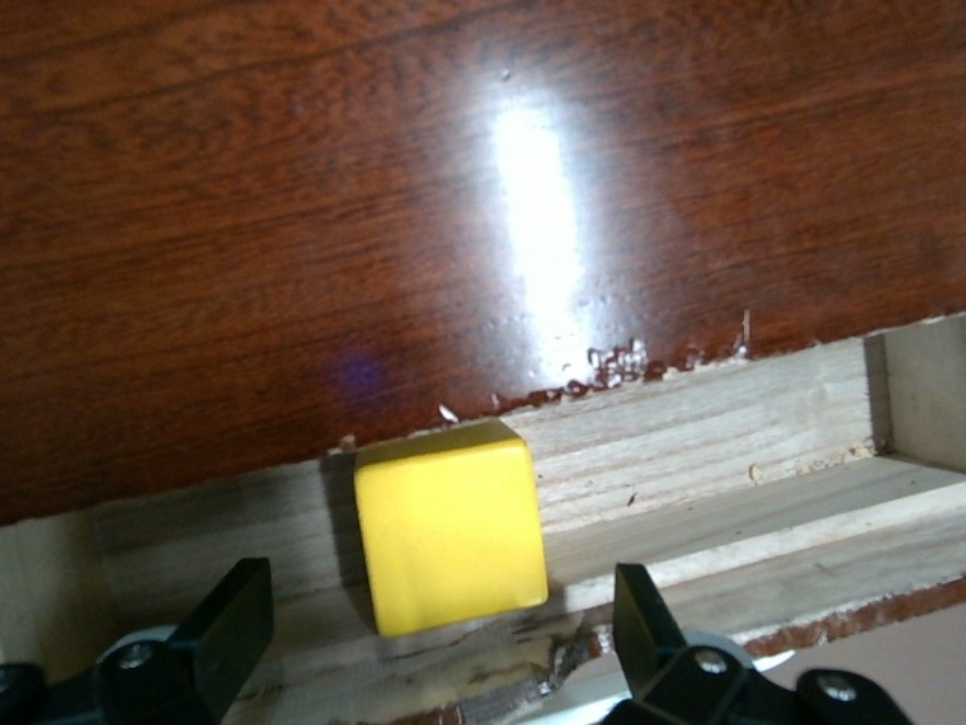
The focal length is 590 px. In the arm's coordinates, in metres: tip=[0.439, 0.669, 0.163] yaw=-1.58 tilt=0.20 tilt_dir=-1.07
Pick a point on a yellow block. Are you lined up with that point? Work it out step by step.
Yellow block: at (447, 499)
Spot straight below the gripper: (448, 577)
Offset right in the image ≈ 0.000 m
Offset up in the image ≈ 0.023 m
Image right, in the arm's axes = (cos(yaw), sin(yaw)) = (cos(-1.58), sin(-1.58)) = (-0.009, -1.000)
Image up, in the arm's axes = (-sin(yaw), cos(yaw)) = (1.000, -0.009)
Move = offset right · image right + offset up · image up = 0.000 · (-0.009, -1.000) + 0.023 · (1.000, -0.009) = (0.023, 0.000) m
Target = tip + move = (0.439, 0.669) + (0.023, 0.000) = (0.462, 0.669) m
Distance to move = √(0.023² + 0.000²) = 0.023 m
Lined up (within 0.02 m)? 0.023 ≥ 0.02, so no
